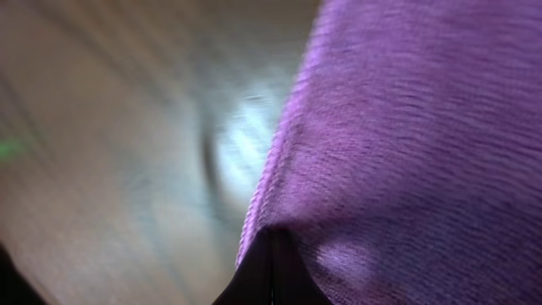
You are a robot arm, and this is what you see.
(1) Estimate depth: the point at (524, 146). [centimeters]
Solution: 6.1
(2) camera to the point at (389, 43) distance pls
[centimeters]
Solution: 6.6
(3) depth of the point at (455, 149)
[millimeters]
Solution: 67
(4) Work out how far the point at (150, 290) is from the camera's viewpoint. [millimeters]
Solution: 139
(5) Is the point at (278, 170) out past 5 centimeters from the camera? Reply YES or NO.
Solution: YES
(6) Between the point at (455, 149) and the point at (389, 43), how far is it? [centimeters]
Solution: 3.1
